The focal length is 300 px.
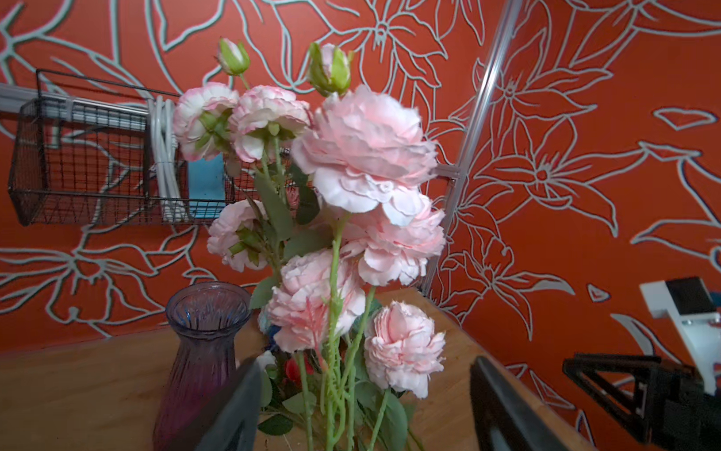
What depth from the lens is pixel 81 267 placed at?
529mm

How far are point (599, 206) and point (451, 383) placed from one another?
1.628ft

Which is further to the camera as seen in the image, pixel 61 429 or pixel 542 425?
pixel 61 429

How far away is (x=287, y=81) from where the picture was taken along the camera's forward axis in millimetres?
577

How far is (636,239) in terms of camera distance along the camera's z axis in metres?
0.61

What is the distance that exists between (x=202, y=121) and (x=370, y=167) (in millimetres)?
217

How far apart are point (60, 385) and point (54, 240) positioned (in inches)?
8.29

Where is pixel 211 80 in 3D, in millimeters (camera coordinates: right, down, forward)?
(-262, -240, 511)

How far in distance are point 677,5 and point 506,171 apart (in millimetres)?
437

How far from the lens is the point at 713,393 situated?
26.3 centimetres

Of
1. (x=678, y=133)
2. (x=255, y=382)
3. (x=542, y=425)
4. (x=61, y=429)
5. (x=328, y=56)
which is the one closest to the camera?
(x=542, y=425)

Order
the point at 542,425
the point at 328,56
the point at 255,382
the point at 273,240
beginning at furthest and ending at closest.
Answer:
the point at 273,240 → the point at 328,56 → the point at 255,382 → the point at 542,425

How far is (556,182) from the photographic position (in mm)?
731

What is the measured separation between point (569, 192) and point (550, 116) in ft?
0.61

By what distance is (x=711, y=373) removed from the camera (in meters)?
0.27

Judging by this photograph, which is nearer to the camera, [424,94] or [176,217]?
[176,217]

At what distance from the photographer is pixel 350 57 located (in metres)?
0.62

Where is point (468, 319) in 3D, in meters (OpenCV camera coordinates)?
(0.339, 0.270, 0.951)

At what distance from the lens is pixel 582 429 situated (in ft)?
2.33

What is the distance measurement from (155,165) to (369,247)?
39.7 cm

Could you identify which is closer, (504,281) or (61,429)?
(61,429)

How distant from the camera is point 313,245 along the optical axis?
24.4 centimetres

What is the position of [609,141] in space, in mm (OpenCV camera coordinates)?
(551, -175, 641)
